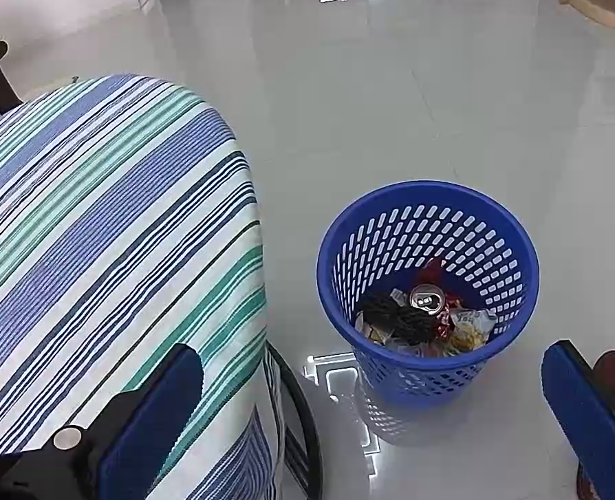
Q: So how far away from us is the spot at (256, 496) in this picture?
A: 18.7 centimeters
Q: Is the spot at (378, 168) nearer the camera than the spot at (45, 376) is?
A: nope
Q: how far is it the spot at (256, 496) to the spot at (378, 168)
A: 82.0 centimeters
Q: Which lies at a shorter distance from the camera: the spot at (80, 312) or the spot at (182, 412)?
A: the spot at (182, 412)
